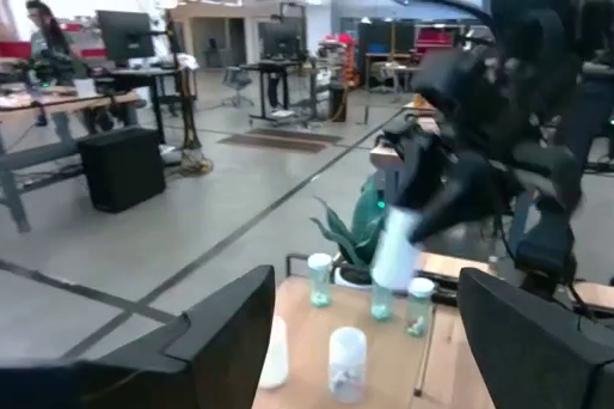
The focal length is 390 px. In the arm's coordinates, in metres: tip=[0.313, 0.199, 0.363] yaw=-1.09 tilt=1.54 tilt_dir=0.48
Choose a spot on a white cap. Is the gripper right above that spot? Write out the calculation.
White cap: at (423, 286)
Going straight down, the gripper lands: below the image
Gap right in the image ≈ 0.078 m
Gap up in the image ≈ 0.263 m
Image right, in the arm's axes = (cos(yaw), sin(yaw)) = (cos(-1.09), sin(-1.09)) = (0.462, -0.887)
Image up, in the arm's axes = (-sin(yaw), cos(yaw)) = (0.887, 0.462)
Move = gap right * image right + gap up * image up = 0.078 * (0.462, -0.887) + 0.263 * (0.887, 0.462) = (0.269, 0.052) m
Target = tip + move = (0.313, 0.199) + (0.269, 0.052) = (0.582, 0.251) m
Distance to move = sqrt(0.269^2 + 0.052^2) = 0.274 m
Lined up (within 0.02 m)? 0.274 >= 0.02, so no
